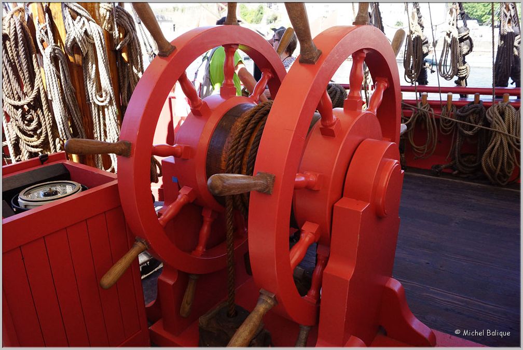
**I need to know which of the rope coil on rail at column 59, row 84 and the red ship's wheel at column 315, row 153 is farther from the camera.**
I'd go with the rope coil on rail.

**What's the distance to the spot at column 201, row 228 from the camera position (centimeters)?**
279.0 centimeters, roughly.

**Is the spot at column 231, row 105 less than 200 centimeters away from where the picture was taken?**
No.

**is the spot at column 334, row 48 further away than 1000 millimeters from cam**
Yes.

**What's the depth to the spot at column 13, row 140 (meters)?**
Somewhere near 3.960 meters.

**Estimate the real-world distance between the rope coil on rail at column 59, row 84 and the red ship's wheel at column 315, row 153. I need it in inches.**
Looks like 87.9 inches.

